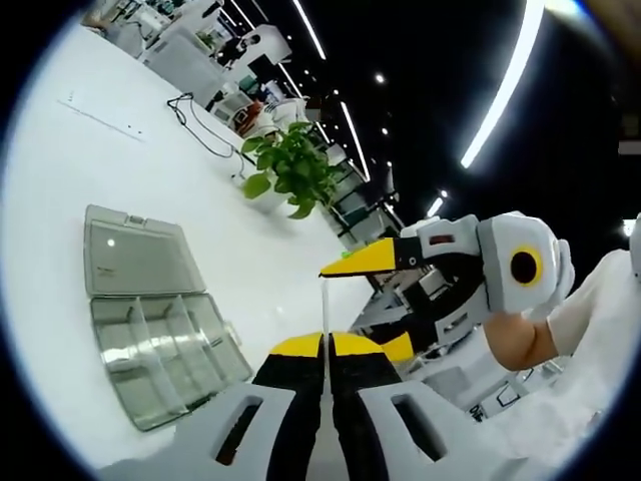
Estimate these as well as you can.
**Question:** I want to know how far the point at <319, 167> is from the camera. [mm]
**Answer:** 612 mm

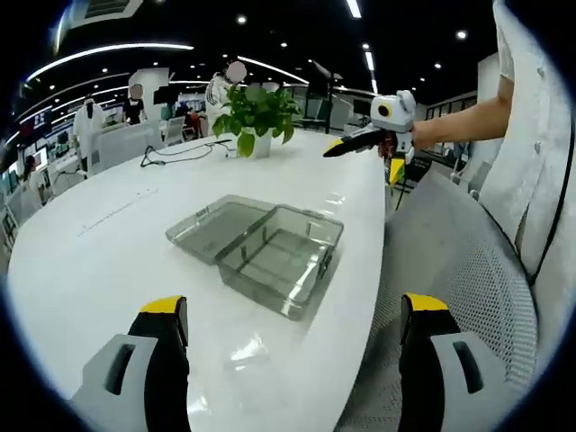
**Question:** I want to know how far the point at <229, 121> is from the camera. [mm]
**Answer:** 619 mm

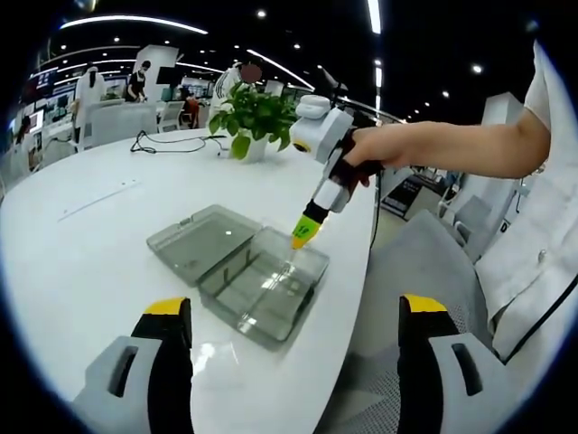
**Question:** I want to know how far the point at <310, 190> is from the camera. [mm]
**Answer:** 617 mm

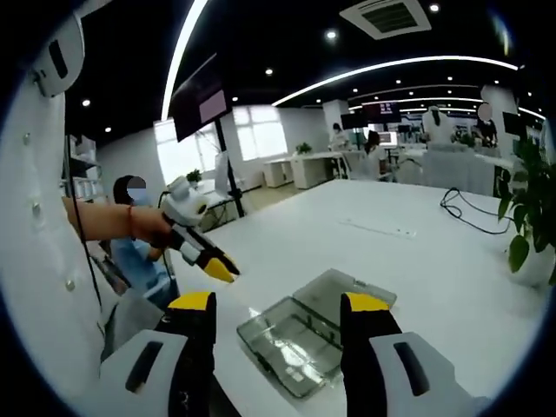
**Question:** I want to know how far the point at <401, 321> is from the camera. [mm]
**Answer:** 221 mm

